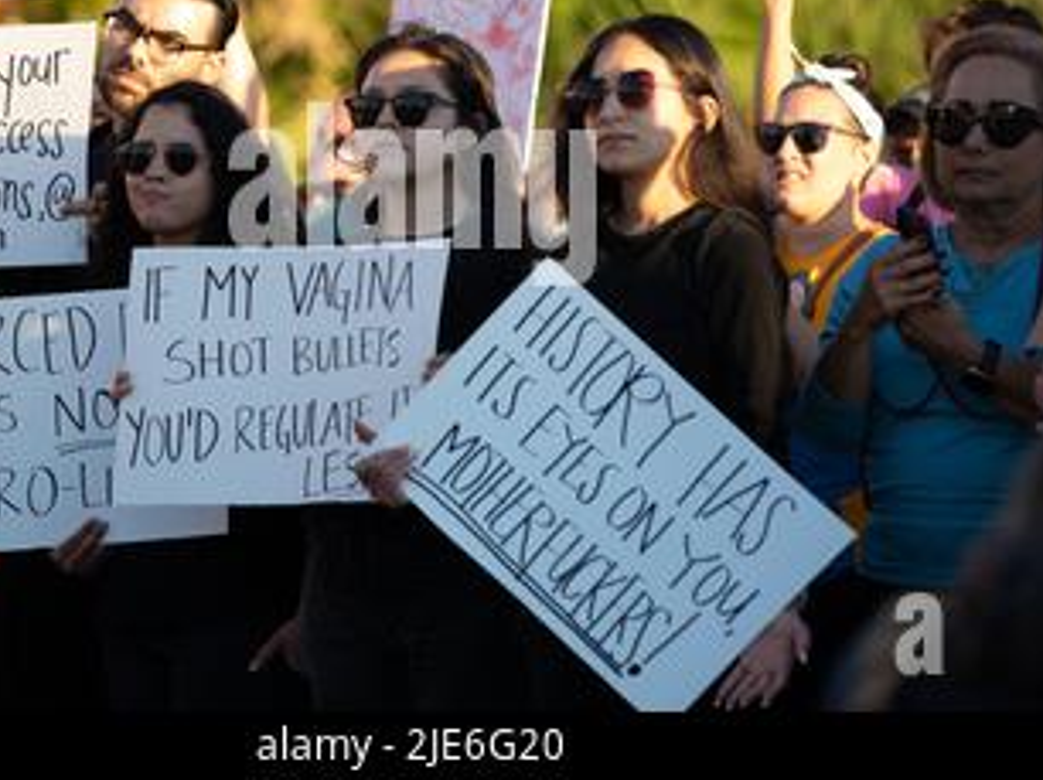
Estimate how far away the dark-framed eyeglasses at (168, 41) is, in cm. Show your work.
Edges: (108, 11), (217, 52)
Physical size ≈ 25.6 cm
Size in the image = √((217 − 108)² + (52 − 11)²) = 116 px
Focal length ≈ 6920 px
Distance from the camera = focal length × physical size ÷ size in the image = 6920 × 25.6 ÷ 116 = 1527.2 cm
